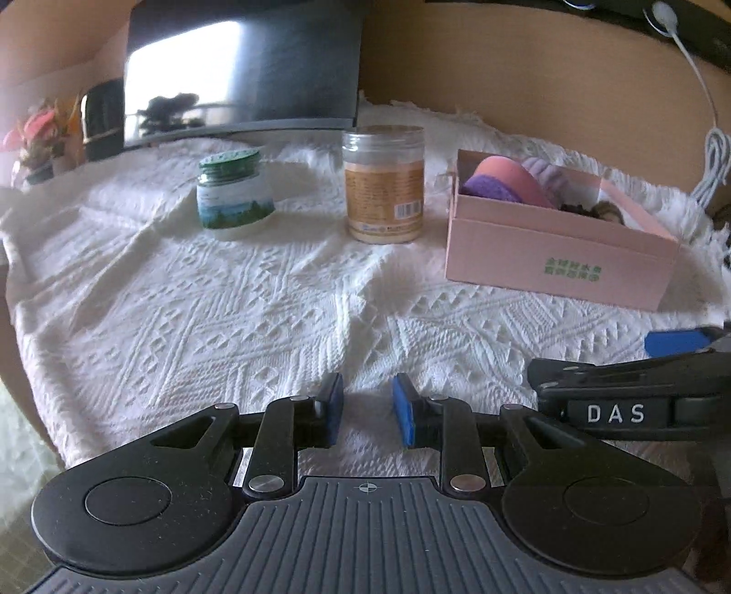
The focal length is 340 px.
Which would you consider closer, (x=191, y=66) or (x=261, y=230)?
(x=261, y=230)

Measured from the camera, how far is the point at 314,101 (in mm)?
433

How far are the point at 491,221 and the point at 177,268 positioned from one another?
278 mm

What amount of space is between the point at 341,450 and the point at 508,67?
524mm

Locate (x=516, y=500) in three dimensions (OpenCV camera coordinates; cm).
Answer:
(2.9, 3.7, 5.2)

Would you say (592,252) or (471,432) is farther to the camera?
(592,252)

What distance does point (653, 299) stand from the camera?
22.4 cm

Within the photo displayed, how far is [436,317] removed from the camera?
231 mm

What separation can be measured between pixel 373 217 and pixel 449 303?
0.362 feet

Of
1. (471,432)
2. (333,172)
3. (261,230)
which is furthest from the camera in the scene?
(333,172)

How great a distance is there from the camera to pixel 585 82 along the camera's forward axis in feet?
1.063

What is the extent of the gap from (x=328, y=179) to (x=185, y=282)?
0.926ft

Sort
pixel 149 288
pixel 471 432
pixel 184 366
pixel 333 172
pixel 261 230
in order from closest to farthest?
pixel 471 432 < pixel 184 366 < pixel 149 288 < pixel 261 230 < pixel 333 172

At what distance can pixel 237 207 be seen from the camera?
0.995ft

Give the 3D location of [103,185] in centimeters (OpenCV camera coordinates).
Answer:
(-52.4, -24.2, 49.8)

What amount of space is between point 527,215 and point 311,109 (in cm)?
37.4

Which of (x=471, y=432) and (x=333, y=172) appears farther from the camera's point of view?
(x=333, y=172)

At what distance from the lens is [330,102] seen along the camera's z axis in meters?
0.423

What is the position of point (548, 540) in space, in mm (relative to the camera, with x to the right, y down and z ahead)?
(31, 39, 41)

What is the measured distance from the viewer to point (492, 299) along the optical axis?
251 mm

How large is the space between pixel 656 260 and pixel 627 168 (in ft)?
0.845

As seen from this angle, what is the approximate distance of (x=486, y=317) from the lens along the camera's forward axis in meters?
0.233

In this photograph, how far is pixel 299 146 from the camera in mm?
505
